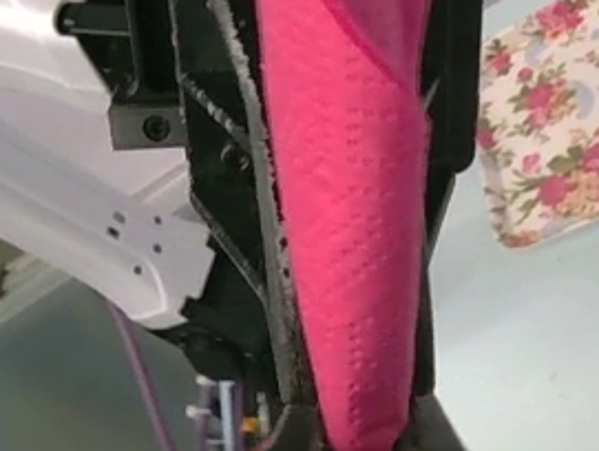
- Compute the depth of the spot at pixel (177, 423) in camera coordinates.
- ~719 mm
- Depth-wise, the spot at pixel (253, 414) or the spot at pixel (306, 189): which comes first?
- the spot at pixel (306, 189)
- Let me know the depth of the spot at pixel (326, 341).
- ~103 mm
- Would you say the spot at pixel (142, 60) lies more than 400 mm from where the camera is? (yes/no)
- no
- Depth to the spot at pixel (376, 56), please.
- ~89 mm
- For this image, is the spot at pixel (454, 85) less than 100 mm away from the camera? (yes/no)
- no
